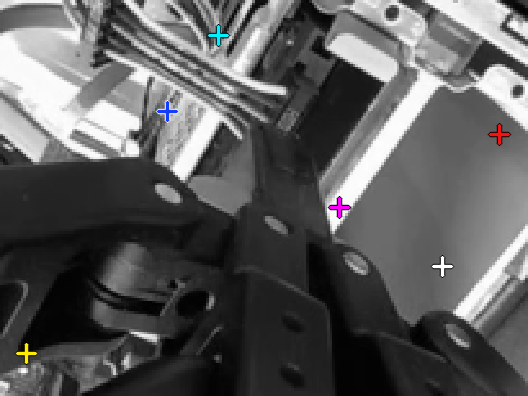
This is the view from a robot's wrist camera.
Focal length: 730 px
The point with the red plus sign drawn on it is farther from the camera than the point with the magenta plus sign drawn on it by 5.9 cm.
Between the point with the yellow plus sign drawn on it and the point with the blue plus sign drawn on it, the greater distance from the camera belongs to the point with the blue plus sign drawn on it.
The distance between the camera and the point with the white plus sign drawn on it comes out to 24.3 cm.
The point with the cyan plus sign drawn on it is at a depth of 21.9 cm.
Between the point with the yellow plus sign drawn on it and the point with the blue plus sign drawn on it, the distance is 14.6 cm.
